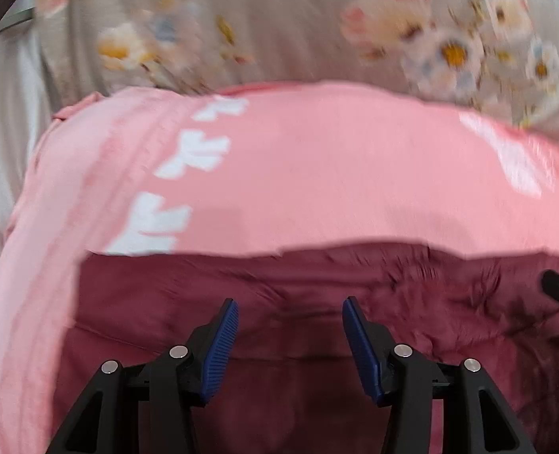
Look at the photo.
Between the pink blanket located at x=329, y=175 and the dark red quilted jacket located at x=329, y=290, which is further from where the shot was taken? Answer: The pink blanket.
Between the spot at pixel x=118, y=90 and the spot at pixel x=288, y=31, which is further from where the shot was taken? Answer: The spot at pixel x=118, y=90.
Between the spot at pixel x=155, y=369 and the spot at pixel x=312, y=312, which is further from where the shot was taken? Answer: The spot at pixel x=312, y=312.
Between the spot at pixel x=259, y=118 and the spot at pixel x=262, y=181, which is further from where the shot was taken? Answer: The spot at pixel x=259, y=118.
Along the viewing direction, how far away is the spot at pixel x=243, y=242? A rough figure will do. Answer: 23cm.
distance the pink blanket located at x=329, y=175 and the spot at pixel x=155, y=369
A rough figure will do. Answer: 27cm.
Measure the dark red quilted jacket located at x=329, y=290 to the spot at pixel x=118, y=90, straight line. A rough figure will do. Answer: 65cm.
